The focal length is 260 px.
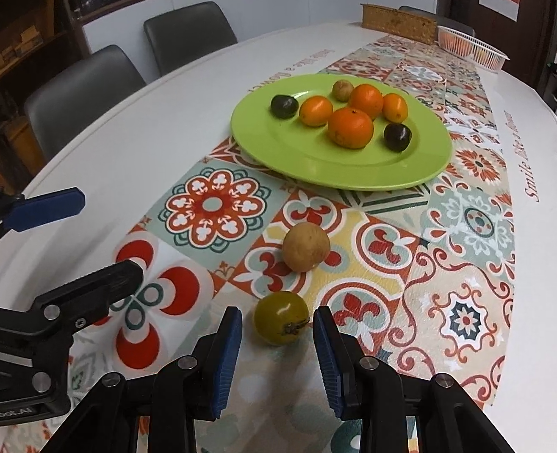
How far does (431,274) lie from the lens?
149 millimetres

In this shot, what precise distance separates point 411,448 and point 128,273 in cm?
16.9

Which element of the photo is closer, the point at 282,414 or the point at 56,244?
the point at 282,414

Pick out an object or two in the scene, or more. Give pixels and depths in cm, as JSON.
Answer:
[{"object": "tan fruit", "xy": [306, 247], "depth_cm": 14.1}, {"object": "yellow-green fruit", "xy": [281, 318], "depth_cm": 11.9}]

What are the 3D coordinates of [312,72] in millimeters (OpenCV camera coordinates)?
(54, -246, 362)

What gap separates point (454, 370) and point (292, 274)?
0.119 meters

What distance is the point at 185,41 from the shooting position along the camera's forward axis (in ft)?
2.536

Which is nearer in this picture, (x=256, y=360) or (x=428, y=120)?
(x=256, y=360)

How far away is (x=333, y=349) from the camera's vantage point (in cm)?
8.3

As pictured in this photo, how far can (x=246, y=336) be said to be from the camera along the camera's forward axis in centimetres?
13.6

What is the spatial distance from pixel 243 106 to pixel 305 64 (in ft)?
0.731

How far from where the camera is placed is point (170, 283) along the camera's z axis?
16.0 cm

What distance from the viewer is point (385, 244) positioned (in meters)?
0.165

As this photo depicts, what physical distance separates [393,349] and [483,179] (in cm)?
20.1

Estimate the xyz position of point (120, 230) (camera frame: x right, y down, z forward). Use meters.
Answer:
(-0.133, 0.001, 0.192)

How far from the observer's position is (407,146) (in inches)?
8.12

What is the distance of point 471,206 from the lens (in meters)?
0.181

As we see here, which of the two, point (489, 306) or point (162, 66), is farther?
point (162, 66)
